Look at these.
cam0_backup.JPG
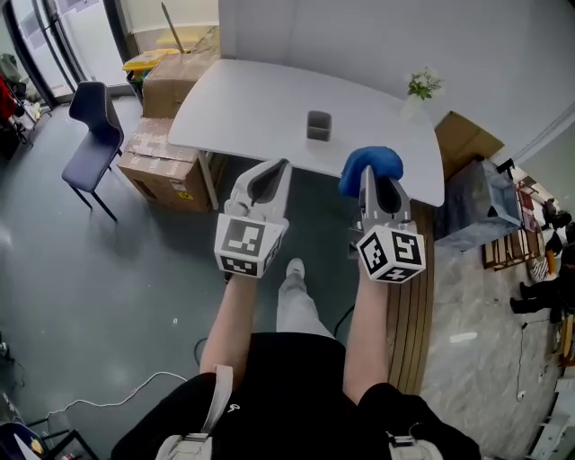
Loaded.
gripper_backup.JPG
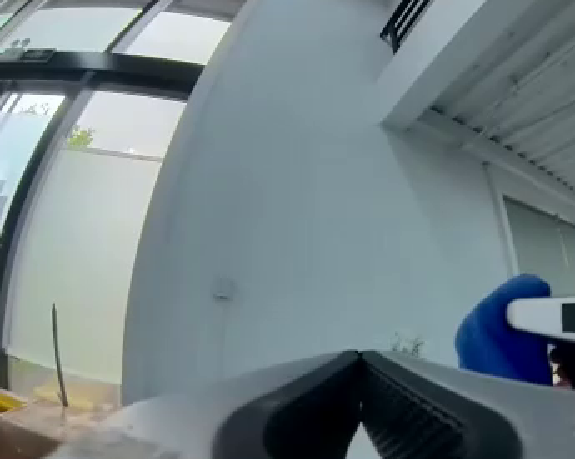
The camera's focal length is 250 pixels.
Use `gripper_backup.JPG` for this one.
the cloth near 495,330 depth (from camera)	15.8 cm
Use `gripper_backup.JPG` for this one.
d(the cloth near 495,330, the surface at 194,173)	119.9 cm
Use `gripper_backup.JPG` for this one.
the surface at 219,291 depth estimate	100.5 cm
